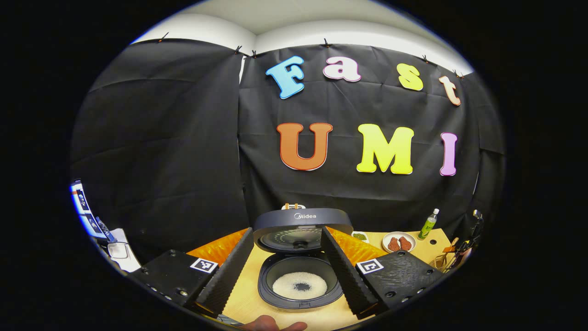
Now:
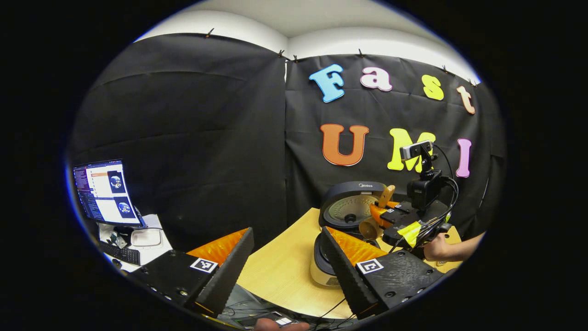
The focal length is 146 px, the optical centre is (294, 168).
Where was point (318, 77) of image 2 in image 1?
[275, 71]
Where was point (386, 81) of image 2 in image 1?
[353, 71]
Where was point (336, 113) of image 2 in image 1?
[295, 110]
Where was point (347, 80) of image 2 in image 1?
[308, 72]
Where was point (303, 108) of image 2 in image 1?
[258, 107]
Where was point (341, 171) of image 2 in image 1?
[302, 176]
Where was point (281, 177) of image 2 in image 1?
[238, 186]
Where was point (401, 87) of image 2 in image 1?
[371, 76]
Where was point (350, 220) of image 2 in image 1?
[299, 246]
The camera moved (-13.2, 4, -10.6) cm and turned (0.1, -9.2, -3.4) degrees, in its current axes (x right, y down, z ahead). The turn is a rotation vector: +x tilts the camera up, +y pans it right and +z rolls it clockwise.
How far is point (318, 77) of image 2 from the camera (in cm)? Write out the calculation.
In image 1: (275, 71)
Lens distortion: too large to triangulate
Depth by eye ≈ 89.1 cm
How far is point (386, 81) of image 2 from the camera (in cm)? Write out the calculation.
In image 1: (353, 71)
Lens distortion: too large to triangulate
Depth by eye ≈ 66.7 cm
